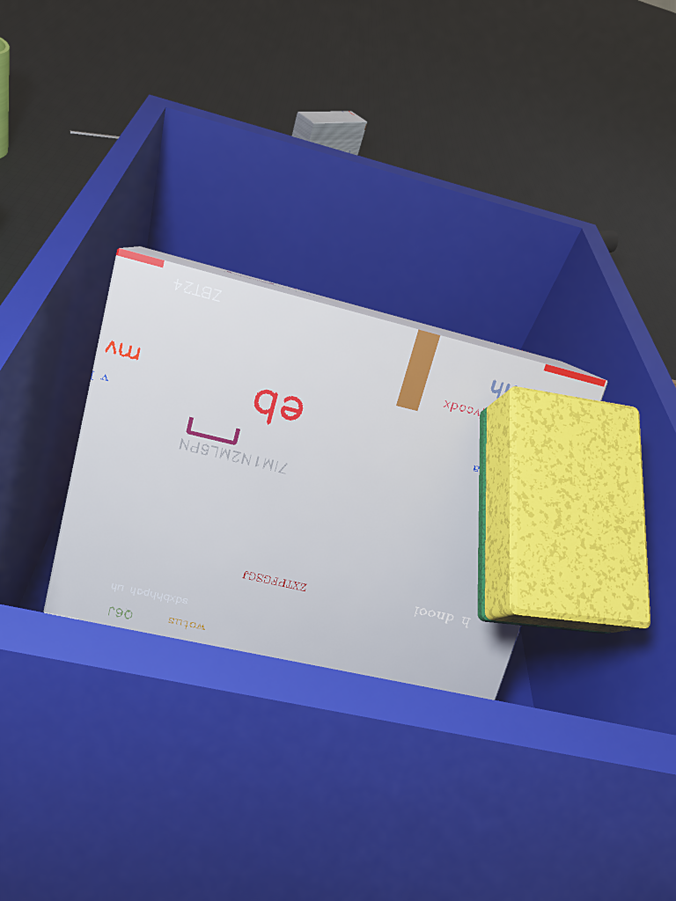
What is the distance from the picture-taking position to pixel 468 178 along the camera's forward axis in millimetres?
1049

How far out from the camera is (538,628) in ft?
1.494

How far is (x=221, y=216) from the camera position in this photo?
20.95 inches

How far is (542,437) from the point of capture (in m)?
0.313

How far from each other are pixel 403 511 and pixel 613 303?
0.197m

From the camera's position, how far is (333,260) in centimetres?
55.0

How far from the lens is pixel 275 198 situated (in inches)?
20.59

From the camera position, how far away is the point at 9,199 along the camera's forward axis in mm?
693

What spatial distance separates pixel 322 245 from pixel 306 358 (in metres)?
0.233

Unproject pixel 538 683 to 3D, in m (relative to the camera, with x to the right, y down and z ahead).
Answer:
(0.109, 0.127, 0.440)

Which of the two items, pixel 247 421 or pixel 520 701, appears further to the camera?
pixel 520 701

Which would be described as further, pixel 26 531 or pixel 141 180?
pixel 141 180

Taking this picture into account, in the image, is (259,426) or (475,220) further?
(475,220)

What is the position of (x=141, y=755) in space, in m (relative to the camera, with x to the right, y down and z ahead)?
(-0.055, 0.086, 0.227)

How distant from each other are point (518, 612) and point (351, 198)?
32.5 cm

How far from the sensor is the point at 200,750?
0.736 feet

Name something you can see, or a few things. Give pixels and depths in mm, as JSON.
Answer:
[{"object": "sponge", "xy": [562, 514], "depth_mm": 305}]

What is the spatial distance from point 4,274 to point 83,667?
48.6 centimetres
